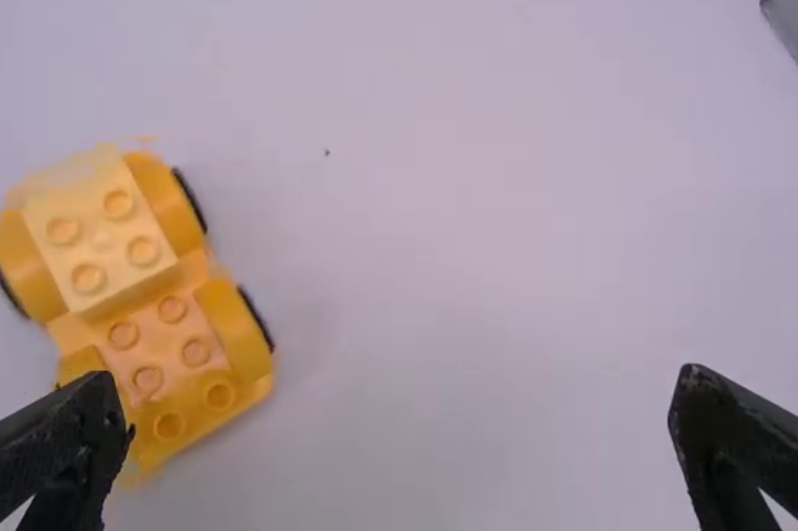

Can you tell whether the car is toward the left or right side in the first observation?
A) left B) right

A

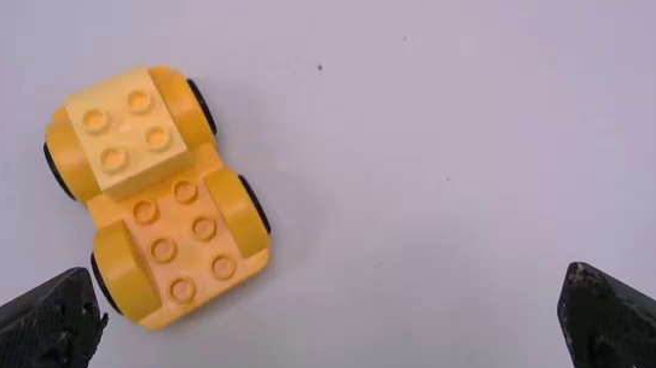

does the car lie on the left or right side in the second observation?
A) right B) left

B

